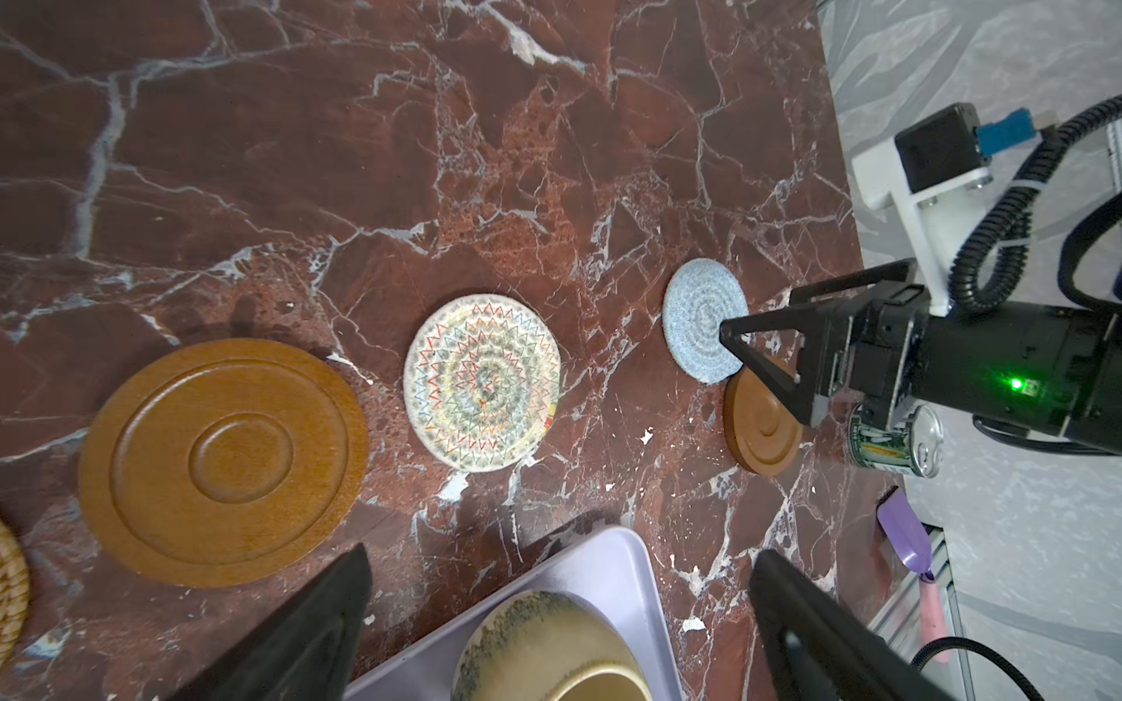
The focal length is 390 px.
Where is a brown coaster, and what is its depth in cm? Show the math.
Position in the image: (224, 456)
Edge pixels: (170, 354), (275, 570)
Size in the image = √((275 - 170)² + (570 - 354)²) = 240 px
Physical size ≈ 10.7 cm
Distance = focal length · physical size / size in the image = 390 · 10.7 / 240 = 17.4 cm
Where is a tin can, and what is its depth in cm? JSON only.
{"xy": [906, 448], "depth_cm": 41.8}
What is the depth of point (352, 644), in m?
0.088
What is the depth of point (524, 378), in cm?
26.6
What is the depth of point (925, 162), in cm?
19.4
